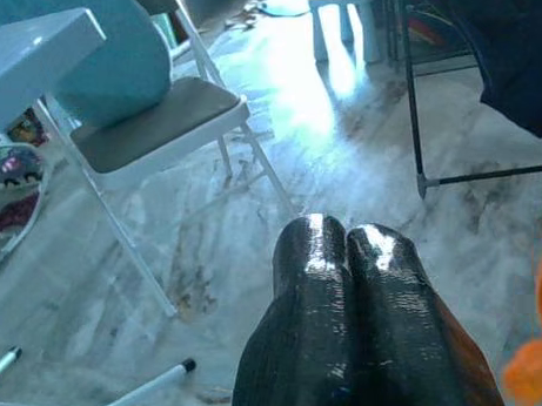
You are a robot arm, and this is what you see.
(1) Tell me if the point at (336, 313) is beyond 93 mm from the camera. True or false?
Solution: False
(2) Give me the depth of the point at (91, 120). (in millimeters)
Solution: Maybe 1126 mm.
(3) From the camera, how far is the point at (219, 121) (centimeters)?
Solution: The camera is 105 cm from the point at (219, 121).
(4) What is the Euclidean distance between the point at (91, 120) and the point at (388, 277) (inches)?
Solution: approx 45 in
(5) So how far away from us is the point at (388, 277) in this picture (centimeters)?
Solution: Estimated at 7 cm.
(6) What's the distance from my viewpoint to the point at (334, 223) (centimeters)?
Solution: Maybe 9 cm.
